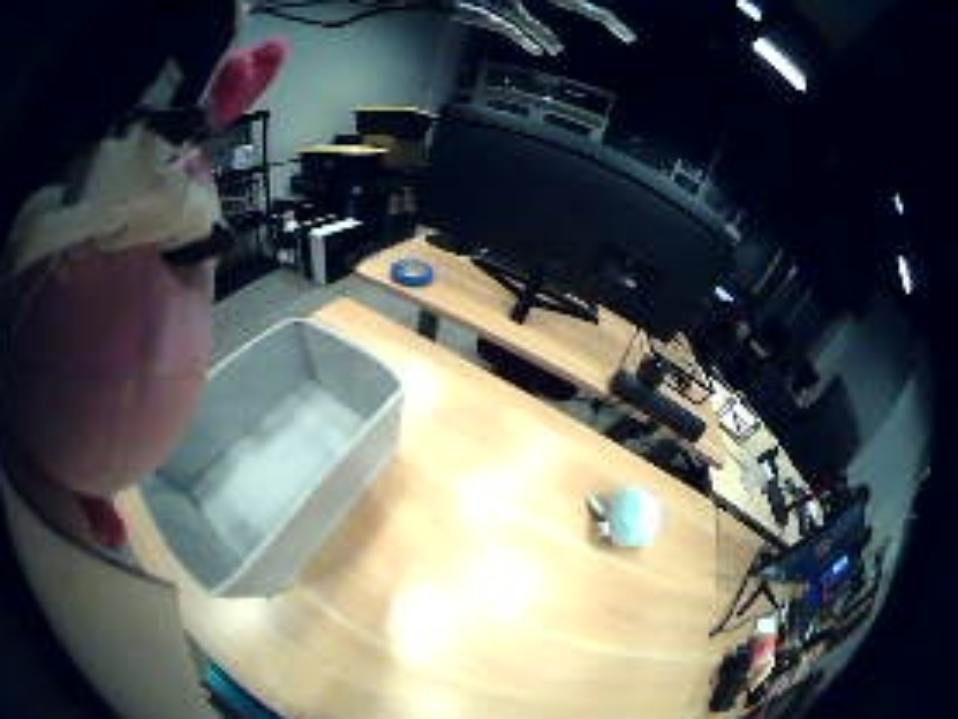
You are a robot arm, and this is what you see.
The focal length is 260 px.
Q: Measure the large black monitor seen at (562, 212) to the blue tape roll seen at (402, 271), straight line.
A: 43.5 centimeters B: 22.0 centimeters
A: A
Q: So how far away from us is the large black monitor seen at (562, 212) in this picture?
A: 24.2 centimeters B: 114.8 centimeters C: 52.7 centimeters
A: C
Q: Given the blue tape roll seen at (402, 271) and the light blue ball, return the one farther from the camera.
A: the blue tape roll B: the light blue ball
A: A
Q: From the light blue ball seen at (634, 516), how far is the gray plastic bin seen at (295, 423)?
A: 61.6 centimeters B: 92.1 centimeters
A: A
